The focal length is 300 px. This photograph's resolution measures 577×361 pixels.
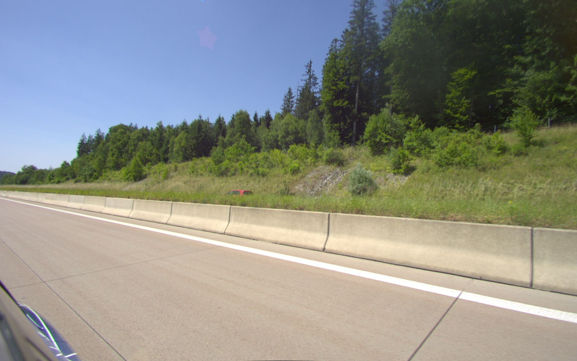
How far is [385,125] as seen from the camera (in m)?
41.1

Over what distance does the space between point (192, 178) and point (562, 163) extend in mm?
56663

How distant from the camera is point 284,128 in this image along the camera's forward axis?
60.7 meters

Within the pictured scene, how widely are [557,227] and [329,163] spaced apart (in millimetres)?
40795

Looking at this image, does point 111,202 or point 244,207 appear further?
point 111,202

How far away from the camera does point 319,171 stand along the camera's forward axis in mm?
43547

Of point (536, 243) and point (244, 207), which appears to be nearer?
point (536, 243)

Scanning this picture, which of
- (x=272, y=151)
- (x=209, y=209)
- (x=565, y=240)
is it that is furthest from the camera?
(x=272, y=151)

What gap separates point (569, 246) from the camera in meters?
4.07

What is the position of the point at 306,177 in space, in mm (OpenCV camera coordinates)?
(3202, -270, 43074)

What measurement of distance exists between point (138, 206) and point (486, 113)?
50099 mm

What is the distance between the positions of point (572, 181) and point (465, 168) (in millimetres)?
8445

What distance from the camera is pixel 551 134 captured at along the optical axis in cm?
3205

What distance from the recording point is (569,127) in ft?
106

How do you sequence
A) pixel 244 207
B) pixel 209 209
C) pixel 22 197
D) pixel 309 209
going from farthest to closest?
pixel 22 197 → pixel 209 209 → pixel 244 207 → pixel 309 209

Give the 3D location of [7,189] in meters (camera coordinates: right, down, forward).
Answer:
(-38.06, 1.42, 41.34)

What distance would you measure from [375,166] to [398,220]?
34187 millimetres

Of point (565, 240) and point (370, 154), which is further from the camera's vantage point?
point (370, 154)

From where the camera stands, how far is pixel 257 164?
53727 millimetres

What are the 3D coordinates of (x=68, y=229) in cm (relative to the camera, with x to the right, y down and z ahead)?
(-738, 166, 1025)

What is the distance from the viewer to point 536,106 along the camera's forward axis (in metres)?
37.9

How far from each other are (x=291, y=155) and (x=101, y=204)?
3985 centimetres

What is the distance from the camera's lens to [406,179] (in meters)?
32.7
